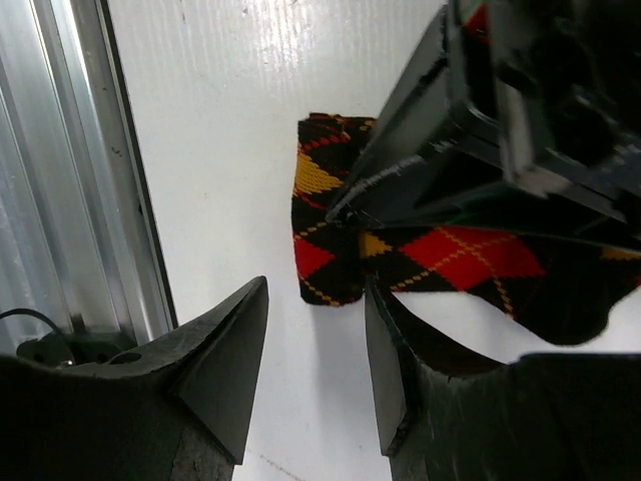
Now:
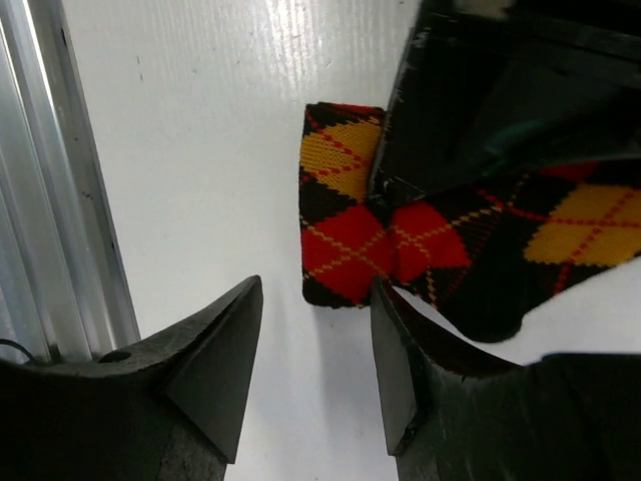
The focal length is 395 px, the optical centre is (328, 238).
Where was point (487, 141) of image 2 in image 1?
moved
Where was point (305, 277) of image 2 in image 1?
moved
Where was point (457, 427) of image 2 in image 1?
on the gripper
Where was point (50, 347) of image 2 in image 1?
[73, 318]
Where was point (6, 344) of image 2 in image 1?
[26, 313]
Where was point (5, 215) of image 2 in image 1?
[24, 175]
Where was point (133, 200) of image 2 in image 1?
[170, 157]
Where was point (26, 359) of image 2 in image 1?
[48, 330]
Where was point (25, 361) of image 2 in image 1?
[46, 333]
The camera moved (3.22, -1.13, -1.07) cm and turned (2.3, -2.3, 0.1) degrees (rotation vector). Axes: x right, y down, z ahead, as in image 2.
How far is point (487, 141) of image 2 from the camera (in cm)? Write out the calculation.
Match in image 1: it moved, so can't triangulate
Depth by eye ≈ 11.9 cm
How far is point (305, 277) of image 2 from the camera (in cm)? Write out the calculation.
Match in image 1: it moved, so can't triangulate
Depth by eye ≈ 16.0 cm
